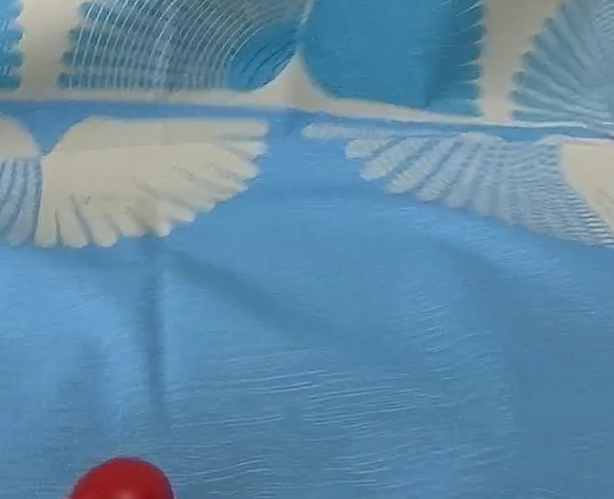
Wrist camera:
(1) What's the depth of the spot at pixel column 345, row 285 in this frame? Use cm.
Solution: about 30.4 centimetres
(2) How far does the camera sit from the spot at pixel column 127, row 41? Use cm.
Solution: about 39.4 centimetres
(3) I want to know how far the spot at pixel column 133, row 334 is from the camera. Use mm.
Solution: about 267 millimetres
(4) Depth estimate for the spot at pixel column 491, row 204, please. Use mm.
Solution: about 379 millimetres
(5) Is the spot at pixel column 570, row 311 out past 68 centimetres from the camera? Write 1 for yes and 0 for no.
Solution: 0
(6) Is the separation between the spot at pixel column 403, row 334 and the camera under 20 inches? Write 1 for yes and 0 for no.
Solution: 1
